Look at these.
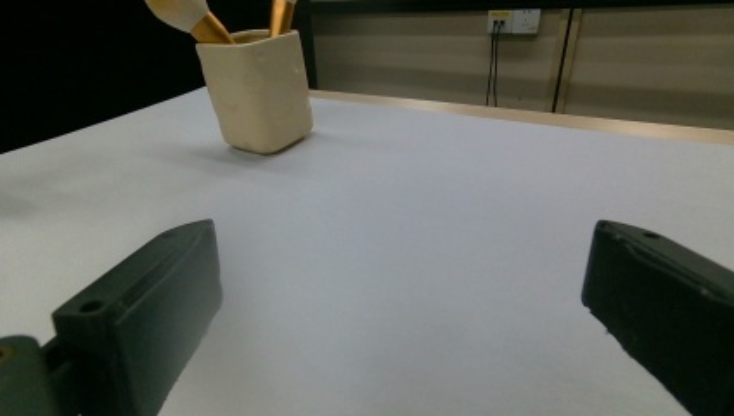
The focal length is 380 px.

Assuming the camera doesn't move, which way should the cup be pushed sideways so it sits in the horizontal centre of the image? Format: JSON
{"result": "right"}
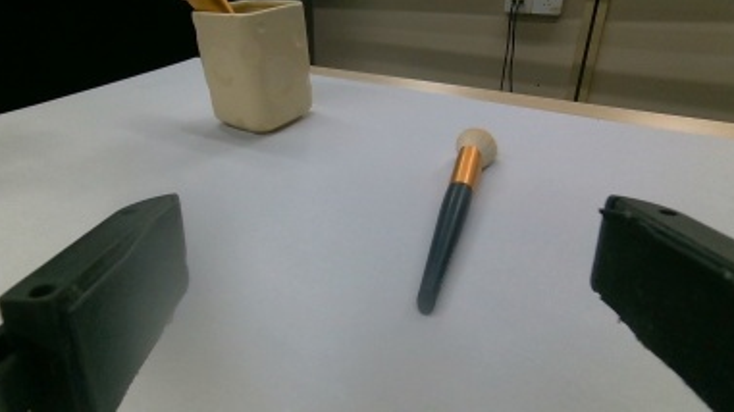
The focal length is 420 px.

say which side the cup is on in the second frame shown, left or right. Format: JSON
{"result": "left"}
